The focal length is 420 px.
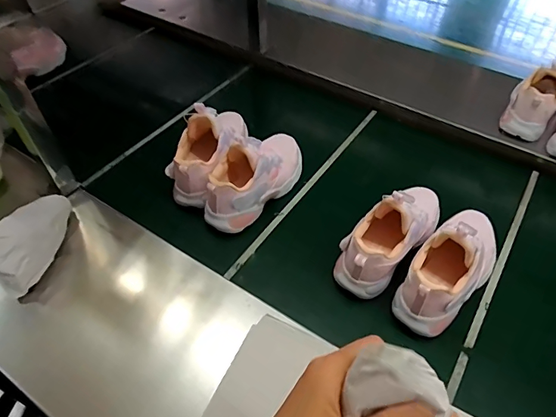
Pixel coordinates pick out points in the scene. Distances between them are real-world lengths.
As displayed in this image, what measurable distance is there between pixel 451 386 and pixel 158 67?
1029 mm

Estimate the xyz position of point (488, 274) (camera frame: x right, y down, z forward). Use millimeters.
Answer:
(296, 92, 580)

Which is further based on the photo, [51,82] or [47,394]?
[47,394]

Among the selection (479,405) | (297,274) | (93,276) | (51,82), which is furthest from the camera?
(51,82)

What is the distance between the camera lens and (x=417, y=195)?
0.614 meters

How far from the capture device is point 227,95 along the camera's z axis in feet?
3.067

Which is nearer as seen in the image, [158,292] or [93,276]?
[93,276]

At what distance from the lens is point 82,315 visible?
3.763ft

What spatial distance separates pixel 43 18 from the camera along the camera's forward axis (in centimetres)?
53.0

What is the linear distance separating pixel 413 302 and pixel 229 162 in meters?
0.332

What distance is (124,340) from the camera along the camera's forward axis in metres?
1.222

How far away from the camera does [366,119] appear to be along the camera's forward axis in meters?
0.831

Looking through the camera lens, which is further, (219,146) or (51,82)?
(51,82)

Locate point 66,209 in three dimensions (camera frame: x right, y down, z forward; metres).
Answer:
(-0.302, 0.001, 0.599)

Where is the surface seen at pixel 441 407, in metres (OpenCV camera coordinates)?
(0.094, 0.114, 0.237)

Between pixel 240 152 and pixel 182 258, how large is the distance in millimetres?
628

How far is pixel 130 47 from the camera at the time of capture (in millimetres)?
1036

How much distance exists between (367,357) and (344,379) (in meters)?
0.022

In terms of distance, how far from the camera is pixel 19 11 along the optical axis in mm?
498

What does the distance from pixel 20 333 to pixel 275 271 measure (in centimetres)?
83.2

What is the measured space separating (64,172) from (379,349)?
0.585m

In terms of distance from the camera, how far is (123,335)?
3.998 ft

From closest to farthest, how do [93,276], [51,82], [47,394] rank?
[93,276] → [51,82] → [47,394]
